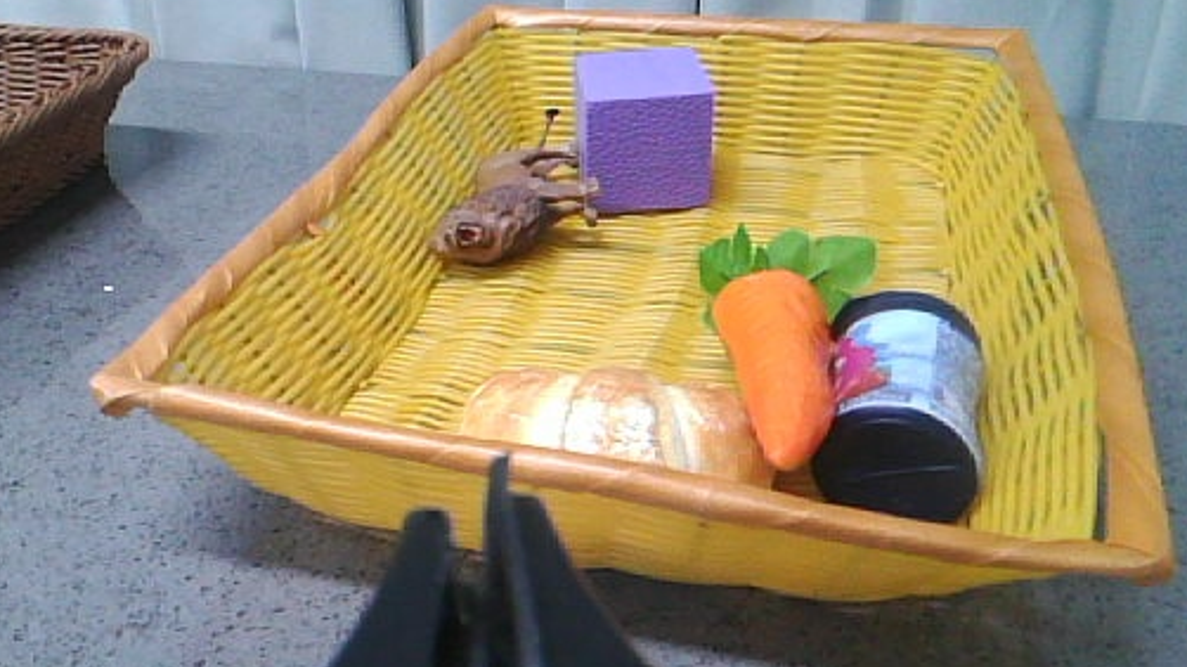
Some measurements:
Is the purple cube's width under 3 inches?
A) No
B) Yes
B

